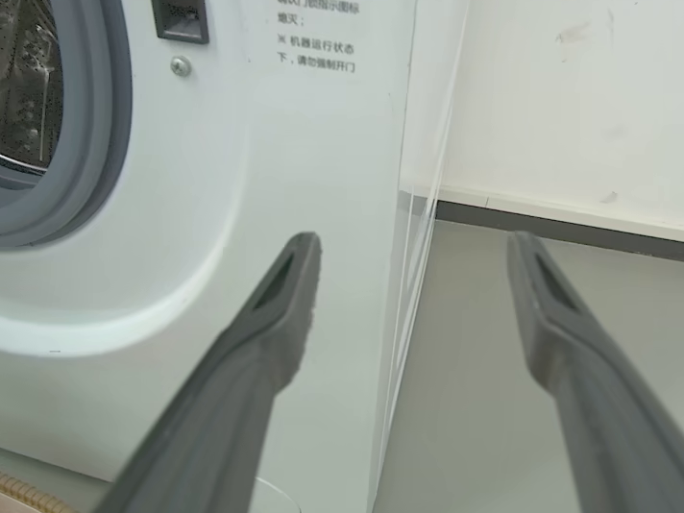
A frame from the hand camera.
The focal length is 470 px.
As seen in the photo, which lies farther from the camera: pixel 674,113 or pixel 198,410?
Pixel 674,113 sits farther back.
Depth of pixel 423,475 from the viewer in cm?
I'd estimate 54.1 centimetres.
Are the camera and pixel 541,154 separated by more than 100 centimetres? Reply YES or NO.
NO
Say whether pixel 473,425 sits closer to the lens than pixel 248,266 does. Reply YES or NO.
NO
